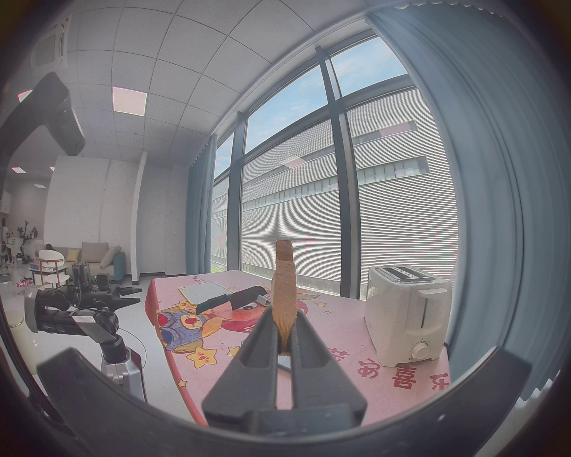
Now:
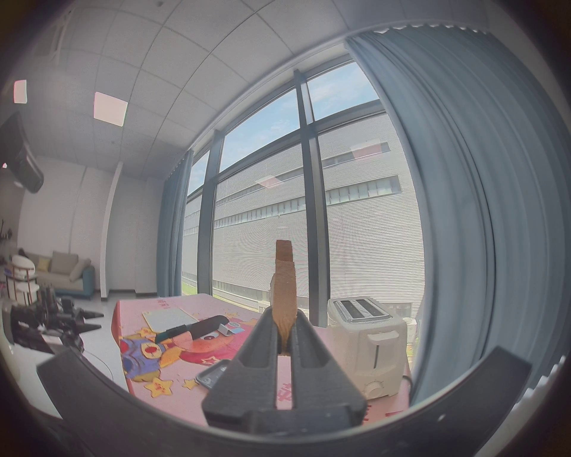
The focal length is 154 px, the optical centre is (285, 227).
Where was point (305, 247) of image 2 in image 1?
[336, 227]
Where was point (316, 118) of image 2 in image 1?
[343, 93]
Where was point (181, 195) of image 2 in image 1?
[207, 179]
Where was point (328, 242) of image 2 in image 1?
[360, 221]
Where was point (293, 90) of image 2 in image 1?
[317, 67]
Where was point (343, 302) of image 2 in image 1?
[384, 268]
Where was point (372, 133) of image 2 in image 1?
[402, 110]
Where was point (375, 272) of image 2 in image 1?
[406, 251]
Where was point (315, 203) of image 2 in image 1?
[347, 181]
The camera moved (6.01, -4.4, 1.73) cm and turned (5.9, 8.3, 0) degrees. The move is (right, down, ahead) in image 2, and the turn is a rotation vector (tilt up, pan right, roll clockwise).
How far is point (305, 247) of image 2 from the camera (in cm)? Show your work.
In image 1: (336, 227)
Lens distortion: small
Corrected for the turn = (336, 227) rotated by (-5.9, -8.3, 0) degrees = (312, 243)
Parallax in x = 312 - 305 = 7 px, too small to triangulate
Depth ~ 103.1 cm
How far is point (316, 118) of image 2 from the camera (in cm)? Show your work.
In image 1: (343, 93)
Lens distortion: too large to triangulate
Depth ~ 112.1 cm
